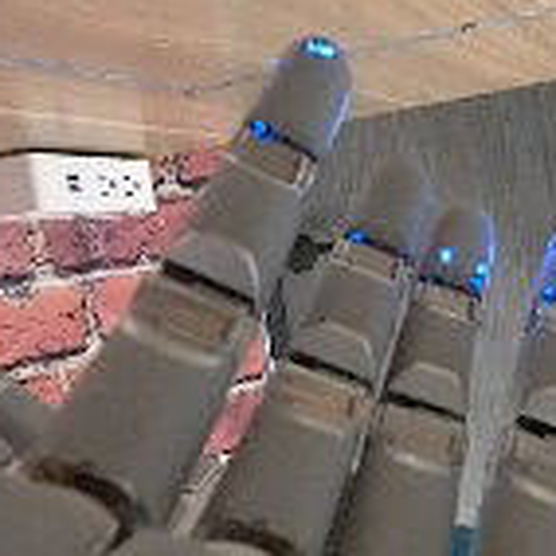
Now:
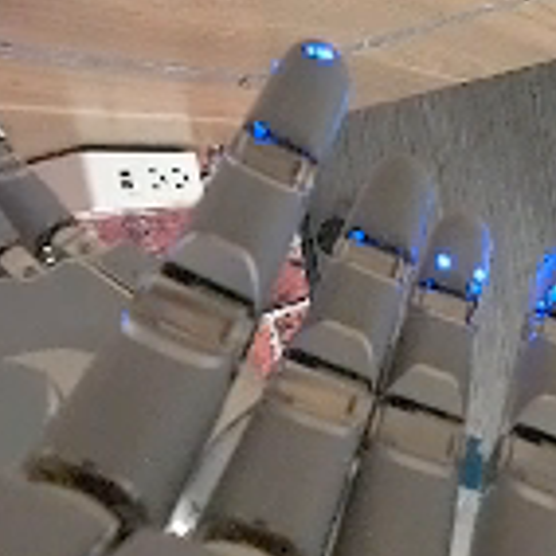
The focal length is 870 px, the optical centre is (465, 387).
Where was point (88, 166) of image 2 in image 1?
[35, 168]
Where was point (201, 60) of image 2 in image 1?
[142, 70]
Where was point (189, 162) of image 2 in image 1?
[141, 170]
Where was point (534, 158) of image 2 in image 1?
[499, 186]
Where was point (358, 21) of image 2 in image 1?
hidden
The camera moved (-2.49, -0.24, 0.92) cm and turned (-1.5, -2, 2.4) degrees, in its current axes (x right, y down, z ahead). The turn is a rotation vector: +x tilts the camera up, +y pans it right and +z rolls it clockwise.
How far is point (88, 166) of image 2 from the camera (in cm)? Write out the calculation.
Same point in image 1: (35, 168)
Lens distortion: small, but non-square pixels can throw off triangulation
Depth by eye ~ 67.4 cm
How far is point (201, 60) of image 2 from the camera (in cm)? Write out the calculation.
Same point in image 1: (142, 70)
Lens distortion: small, but non-square pixels can throw off triangulation
Depth by eye ~ 47.4 cm
